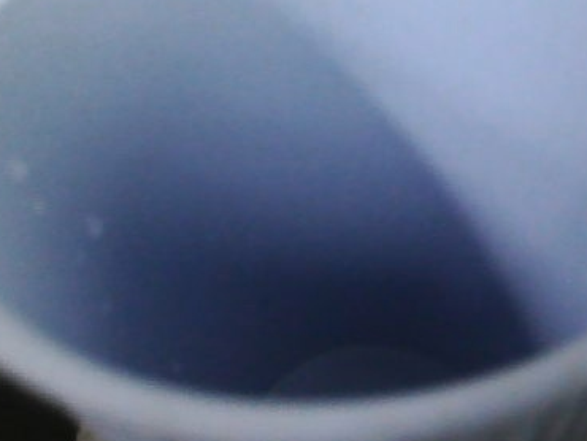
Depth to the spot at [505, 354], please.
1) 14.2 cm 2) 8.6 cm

1) 14.2 cm

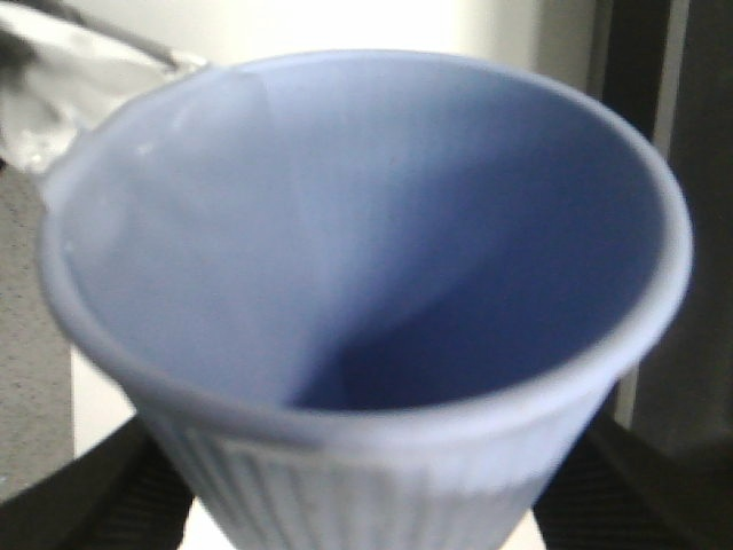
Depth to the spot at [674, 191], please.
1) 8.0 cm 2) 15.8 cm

1) 8.0 cm

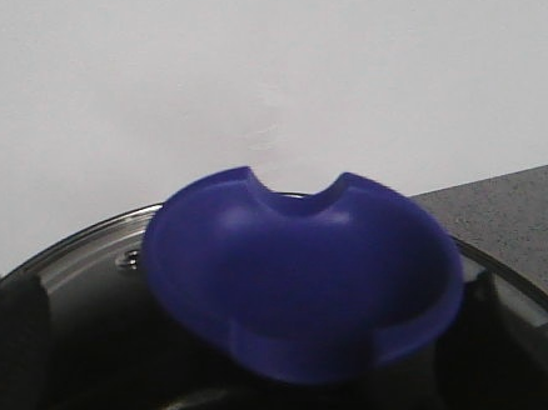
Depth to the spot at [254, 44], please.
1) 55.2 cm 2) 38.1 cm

2) 38.1 cm

